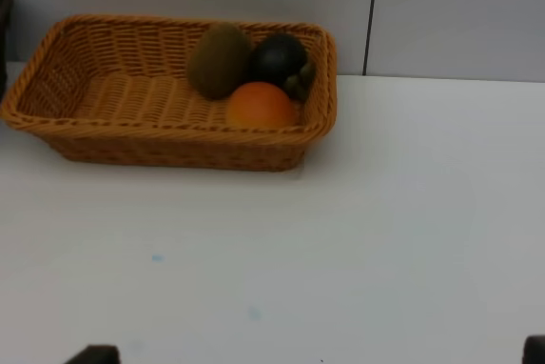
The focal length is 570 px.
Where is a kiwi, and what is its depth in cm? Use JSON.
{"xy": [216, 68], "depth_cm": 65.5}
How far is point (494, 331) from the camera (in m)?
0.48
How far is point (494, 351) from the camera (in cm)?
46.5
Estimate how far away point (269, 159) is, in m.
0.59
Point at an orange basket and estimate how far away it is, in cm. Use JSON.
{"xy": [105, 91], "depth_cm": 70.1}
